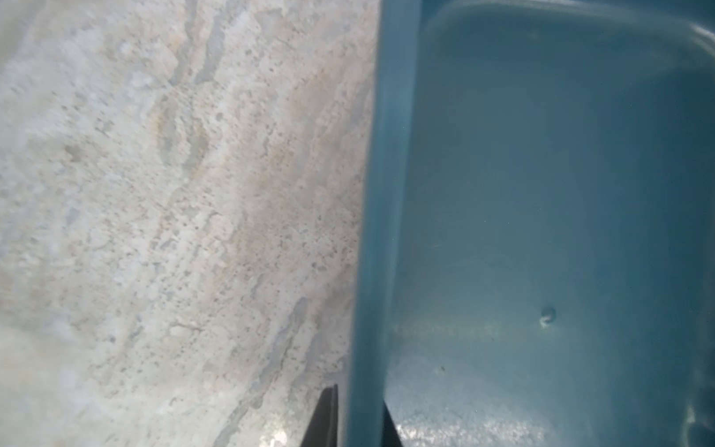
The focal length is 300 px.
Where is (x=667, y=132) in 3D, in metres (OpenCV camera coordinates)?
(0.120, -0.033, 0.119)

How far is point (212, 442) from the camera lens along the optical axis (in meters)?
0.11

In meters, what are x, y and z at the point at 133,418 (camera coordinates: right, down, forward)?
(-0.083, 0.068, 0.106)

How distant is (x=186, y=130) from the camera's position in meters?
0.10

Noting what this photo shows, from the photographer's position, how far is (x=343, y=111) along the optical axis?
110 mm

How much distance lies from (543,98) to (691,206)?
7.2cm

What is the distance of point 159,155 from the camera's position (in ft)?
0.34

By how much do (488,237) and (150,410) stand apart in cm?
14.2

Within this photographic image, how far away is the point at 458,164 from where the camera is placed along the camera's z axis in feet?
0.38

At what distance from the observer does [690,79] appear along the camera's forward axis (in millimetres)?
120

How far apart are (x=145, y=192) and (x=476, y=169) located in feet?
0.40

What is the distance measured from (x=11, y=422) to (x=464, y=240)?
0.586ft

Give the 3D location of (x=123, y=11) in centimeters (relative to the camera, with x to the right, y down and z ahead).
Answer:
(-8.1, -6.8, 10.3)

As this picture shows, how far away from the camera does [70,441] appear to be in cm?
10.5

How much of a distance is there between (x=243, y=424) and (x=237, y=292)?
4.8cm

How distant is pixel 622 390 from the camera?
0.397 ft

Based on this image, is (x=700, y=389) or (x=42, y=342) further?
(x=700, y=389)

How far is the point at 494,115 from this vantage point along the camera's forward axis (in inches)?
4.55

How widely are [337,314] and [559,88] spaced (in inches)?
4.60
